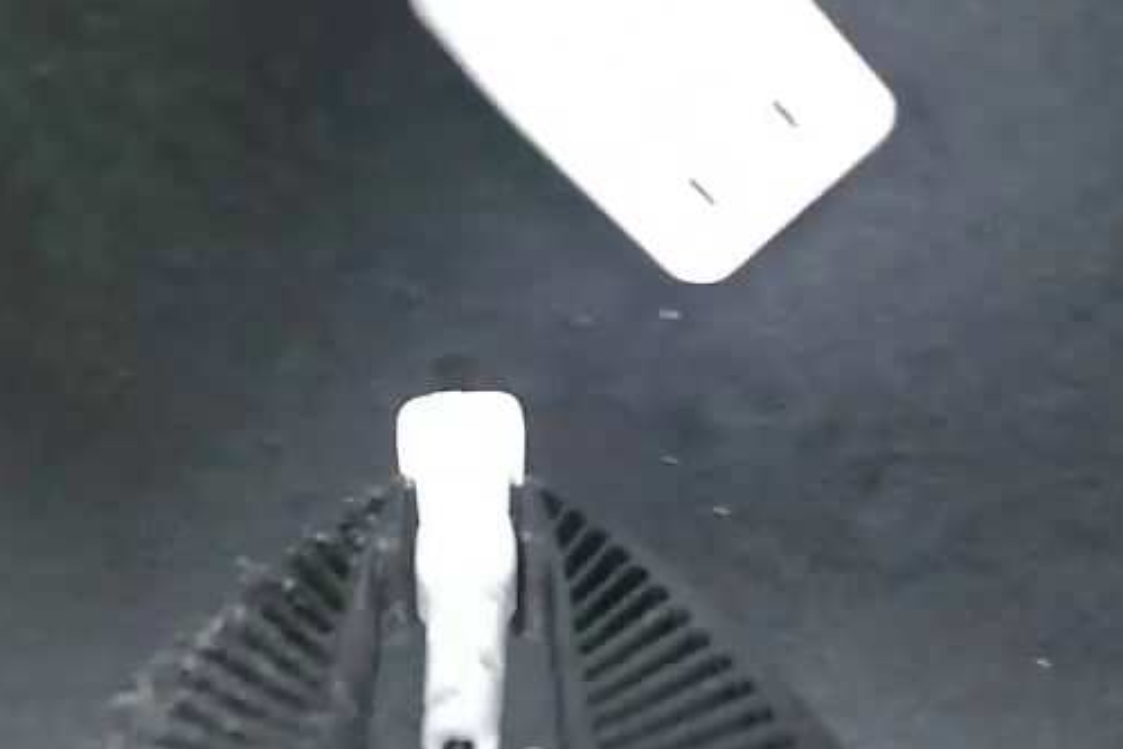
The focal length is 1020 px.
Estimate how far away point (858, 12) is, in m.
0.126
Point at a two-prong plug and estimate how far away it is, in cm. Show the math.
Pixel: (462, 444)
Opposite edges: (461, 392), (461, 738)
Span in the image = 738 - 392 = 346 px
Real span ~ 4.2 cm
Depth = focal length * real span / span in the image = 1020 * 4.2 / 346 = 12.4 cm
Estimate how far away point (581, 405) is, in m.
0.149
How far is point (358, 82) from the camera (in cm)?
13.1
